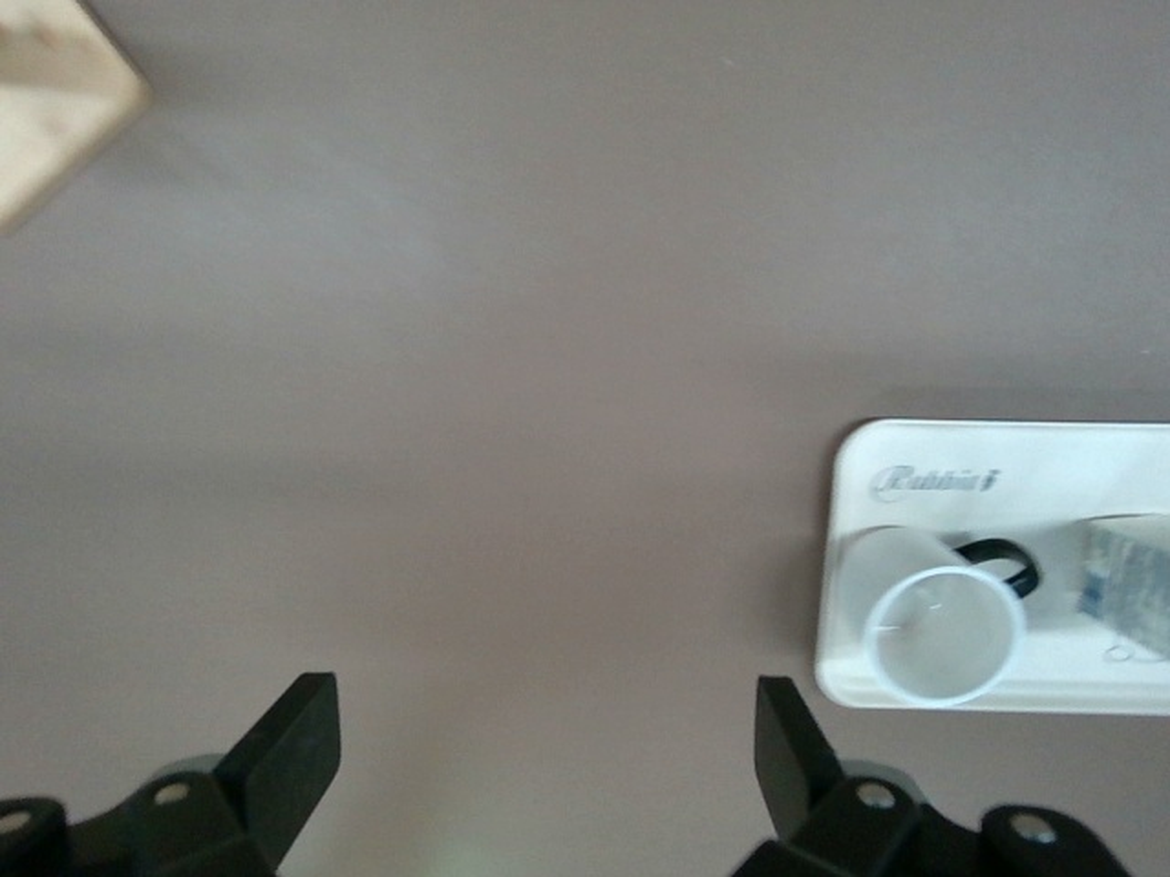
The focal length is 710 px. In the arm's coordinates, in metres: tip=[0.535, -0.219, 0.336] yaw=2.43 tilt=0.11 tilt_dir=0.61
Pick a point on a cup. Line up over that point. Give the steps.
Cup: pixel (936, 622)
Where the gripper would land: (589, 438)
Offset right in the image ≈ 0.251 m
Offset up in the image ≈ -0.139 m
Image right, in the arm's axes = (cos(yaw), sin(yaw)) = (cos(2.43), sin(2.43)) = (-0.757, 0.653)
Image up, in the arm's axes = (-sin(yaw), cos(yaw)) = (-0.653, -0.757)
Move = offset right × image right + offset up × image up = 0.251 × (-0.757, 0.653) + (-0.139) × (-0.653, -0.757) = (-0.099, 0.269) m
Target = tip + move = (0.535, -0.219) + (-0.099, 0.269) = (0.436, 0.050) m
Distance to move = √((-0.099)² + 0.269²) = 0.287 m
Lined up before moving (within 0.02 m)? 0.287 ≥ 0.02, so no
